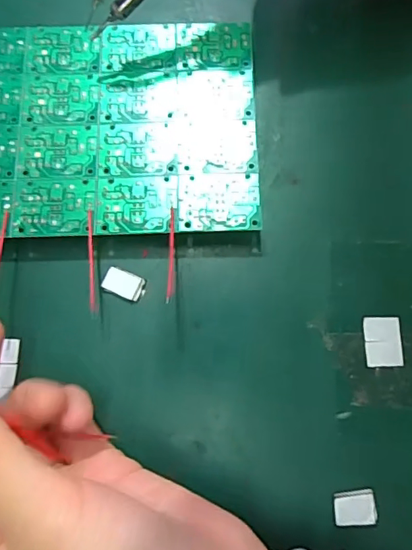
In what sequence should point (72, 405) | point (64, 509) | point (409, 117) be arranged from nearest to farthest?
1. point (64, 509)
2. point (72, 405)
3. point (409, 117)

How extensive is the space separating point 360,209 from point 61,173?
13.4 cm

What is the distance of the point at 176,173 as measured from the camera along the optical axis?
0.693 feet

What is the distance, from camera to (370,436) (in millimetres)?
206

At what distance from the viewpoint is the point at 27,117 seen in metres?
0.22

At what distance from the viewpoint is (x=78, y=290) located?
218 millimetres

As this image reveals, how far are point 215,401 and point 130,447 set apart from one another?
1.47 inches

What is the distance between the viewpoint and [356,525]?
19.6 centimetres

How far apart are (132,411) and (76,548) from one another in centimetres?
7.4

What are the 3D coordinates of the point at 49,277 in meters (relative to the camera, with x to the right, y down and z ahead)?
(-0.069, 0.000, 0.220)

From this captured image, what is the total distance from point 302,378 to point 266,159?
0.322 ft

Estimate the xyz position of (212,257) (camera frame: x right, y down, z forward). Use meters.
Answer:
(0.003, -0.008, 0.219)

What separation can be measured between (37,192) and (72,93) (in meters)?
0.05

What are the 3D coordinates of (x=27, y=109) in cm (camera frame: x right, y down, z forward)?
(-8.0, -7.5, 21.8)

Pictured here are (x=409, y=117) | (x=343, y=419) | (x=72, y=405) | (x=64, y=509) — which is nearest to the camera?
(x=64, y=509)

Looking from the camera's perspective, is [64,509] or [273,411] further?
[273,411]

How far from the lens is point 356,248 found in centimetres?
22.0

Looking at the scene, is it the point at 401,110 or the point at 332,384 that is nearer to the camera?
the point at 332,384

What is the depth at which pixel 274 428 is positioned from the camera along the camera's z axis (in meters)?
0.21

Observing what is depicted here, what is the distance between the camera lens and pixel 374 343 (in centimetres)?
20.9

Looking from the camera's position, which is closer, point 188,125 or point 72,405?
point 72,405

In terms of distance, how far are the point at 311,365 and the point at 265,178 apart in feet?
0.28

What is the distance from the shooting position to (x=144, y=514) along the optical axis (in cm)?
14.6
